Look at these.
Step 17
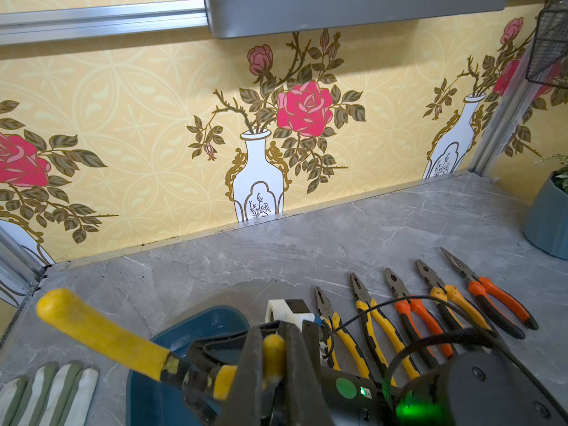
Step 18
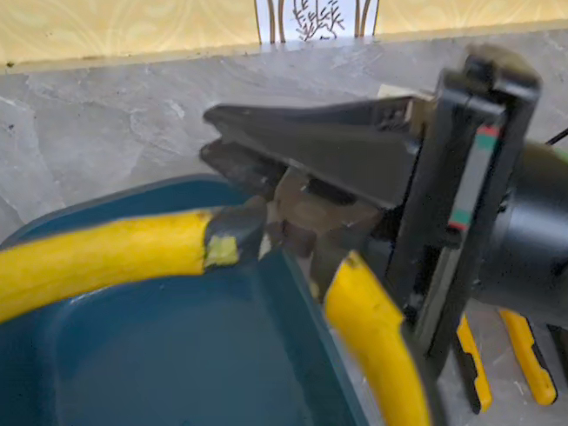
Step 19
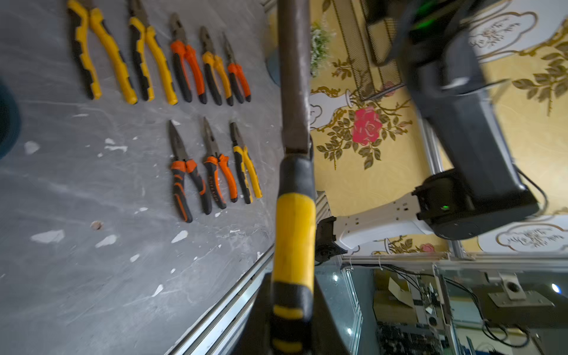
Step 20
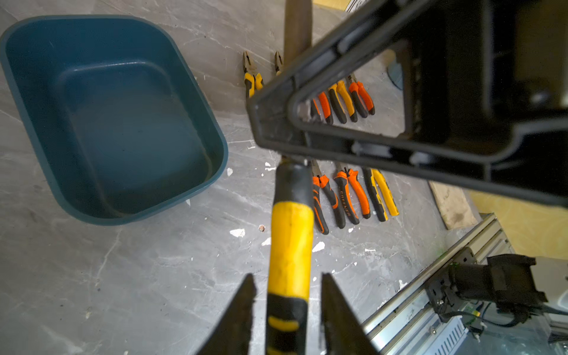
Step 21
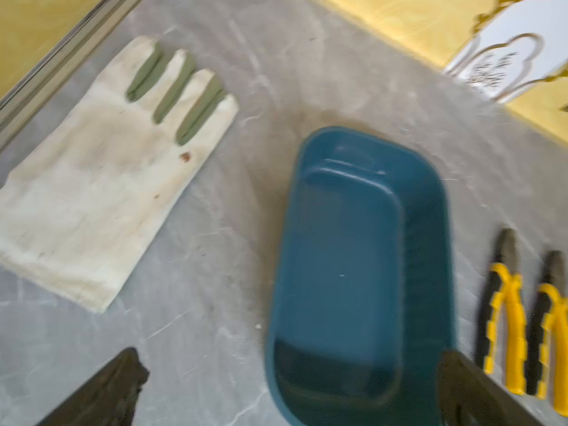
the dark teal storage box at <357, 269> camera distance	33 centimeters
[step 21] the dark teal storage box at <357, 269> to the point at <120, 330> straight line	23 centimeters
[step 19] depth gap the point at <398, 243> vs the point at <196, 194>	40 centimeters
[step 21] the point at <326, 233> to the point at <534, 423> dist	27 centimeters
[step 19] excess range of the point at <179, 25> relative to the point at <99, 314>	16 centimeters
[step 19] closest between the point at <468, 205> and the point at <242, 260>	the point at <468, 205>
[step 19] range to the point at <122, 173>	27 centimeters
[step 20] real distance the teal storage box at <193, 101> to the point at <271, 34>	29 centimeters
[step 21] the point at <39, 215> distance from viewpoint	26 centimeters
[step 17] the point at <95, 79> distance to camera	35 centimeters
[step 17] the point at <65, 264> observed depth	51 centimeters
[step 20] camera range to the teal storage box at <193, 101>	29 centimeters
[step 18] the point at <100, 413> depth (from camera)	35 centimeters
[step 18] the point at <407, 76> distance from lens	55 centimeters
